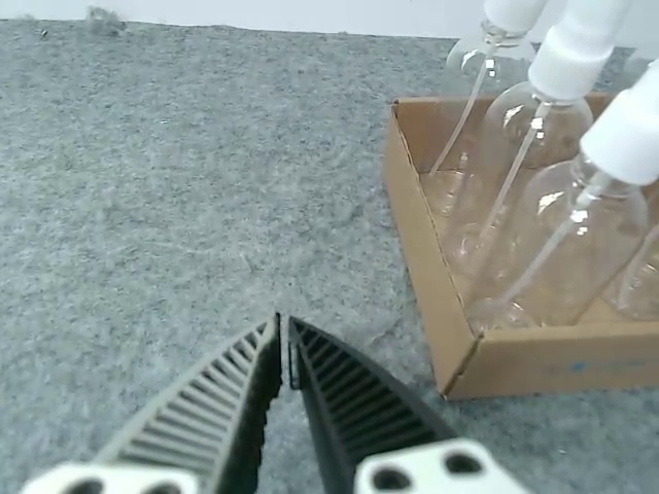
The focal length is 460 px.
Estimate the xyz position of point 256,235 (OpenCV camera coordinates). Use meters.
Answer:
(-0.046, -0.010, 0.299)

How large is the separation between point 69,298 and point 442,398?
0.213m

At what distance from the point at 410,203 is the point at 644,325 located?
12.8 centimetres

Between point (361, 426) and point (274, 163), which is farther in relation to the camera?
point (274, 163)

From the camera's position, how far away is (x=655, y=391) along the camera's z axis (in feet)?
0.801

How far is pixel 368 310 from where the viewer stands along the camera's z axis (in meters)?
0.273

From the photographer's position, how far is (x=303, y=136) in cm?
36.0

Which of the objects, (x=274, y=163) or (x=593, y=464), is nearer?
(x=593, y=464)

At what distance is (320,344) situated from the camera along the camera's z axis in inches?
4.69

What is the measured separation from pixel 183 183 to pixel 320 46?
208 millimetres

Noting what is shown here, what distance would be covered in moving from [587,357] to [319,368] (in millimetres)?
161

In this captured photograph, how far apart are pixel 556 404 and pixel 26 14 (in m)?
0.567

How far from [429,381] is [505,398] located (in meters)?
0.038

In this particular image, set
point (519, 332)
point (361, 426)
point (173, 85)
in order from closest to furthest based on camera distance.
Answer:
point (361, 426)
point (519, 332)
point (173, 85)

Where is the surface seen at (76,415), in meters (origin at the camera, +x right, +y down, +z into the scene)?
(-0.122, 0.080, 0.226)

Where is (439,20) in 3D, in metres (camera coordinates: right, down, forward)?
(0.113, -0.234, 0.474)

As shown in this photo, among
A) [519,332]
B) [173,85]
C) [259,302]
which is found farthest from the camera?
[173,85]

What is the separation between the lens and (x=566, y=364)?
21.7cm

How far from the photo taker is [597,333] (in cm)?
19.8

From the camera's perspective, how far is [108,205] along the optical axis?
12.12 inches

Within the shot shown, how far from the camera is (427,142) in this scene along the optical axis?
0.315 meters

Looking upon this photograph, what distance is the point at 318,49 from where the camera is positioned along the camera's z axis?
0.434 metres

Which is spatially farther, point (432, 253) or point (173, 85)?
point (173, 85)
